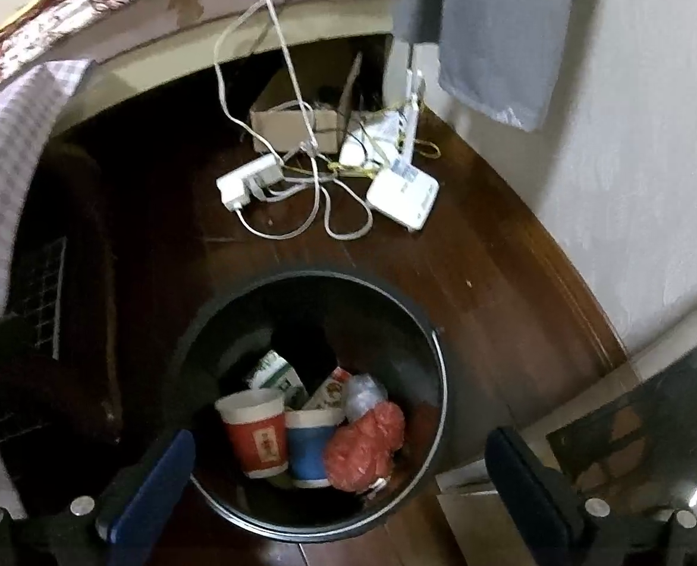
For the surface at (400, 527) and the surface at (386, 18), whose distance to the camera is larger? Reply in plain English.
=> The surface at (386, 18) lies farther out.
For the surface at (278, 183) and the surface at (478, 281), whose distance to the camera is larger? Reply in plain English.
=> The surface at (278, 183) lies farther out.
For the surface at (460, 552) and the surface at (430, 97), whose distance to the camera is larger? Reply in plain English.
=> The surface at (430, 97) lies farther out.
